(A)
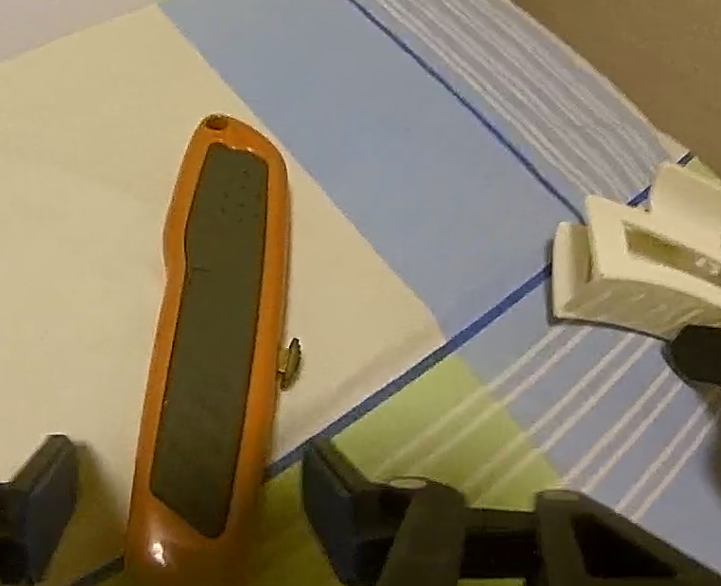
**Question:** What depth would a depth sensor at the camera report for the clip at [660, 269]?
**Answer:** 0.199 meters

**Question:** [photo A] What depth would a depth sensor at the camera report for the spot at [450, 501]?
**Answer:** 0.100 meters

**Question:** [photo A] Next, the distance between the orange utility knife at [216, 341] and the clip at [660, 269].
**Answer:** 0.131 meters

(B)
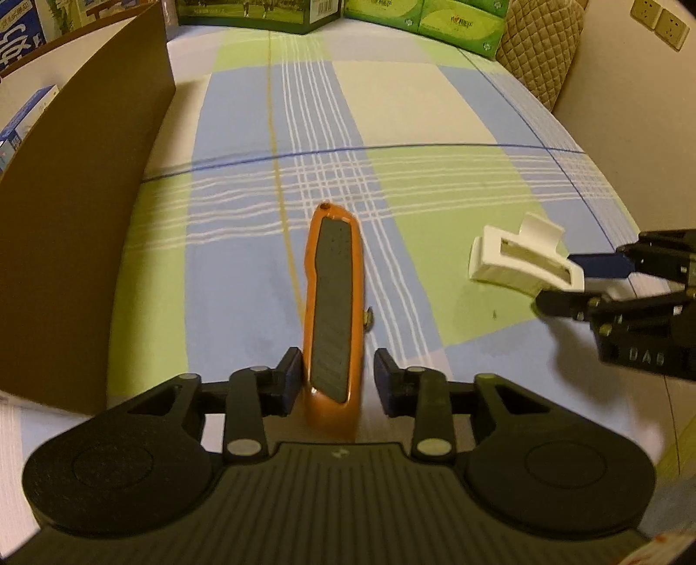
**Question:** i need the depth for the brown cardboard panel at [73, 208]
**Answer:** 0.129 meters

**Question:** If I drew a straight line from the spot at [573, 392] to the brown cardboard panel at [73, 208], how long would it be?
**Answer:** 0.326 meters

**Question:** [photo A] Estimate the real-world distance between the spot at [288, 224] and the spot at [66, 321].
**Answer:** 0.067 meters

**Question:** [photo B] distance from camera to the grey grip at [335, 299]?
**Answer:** 0.169 meters

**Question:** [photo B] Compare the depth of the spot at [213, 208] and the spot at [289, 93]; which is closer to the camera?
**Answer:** the spot at [213, 208]

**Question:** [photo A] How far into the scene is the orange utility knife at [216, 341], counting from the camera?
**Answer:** 0.164 meters

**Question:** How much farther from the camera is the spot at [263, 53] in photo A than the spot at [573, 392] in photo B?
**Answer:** 0.080 meters

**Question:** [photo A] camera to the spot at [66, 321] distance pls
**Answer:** 0.176 meters

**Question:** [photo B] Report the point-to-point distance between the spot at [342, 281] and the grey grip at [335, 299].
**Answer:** 0.012 meters

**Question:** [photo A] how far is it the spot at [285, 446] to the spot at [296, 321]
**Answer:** 0.036 meters

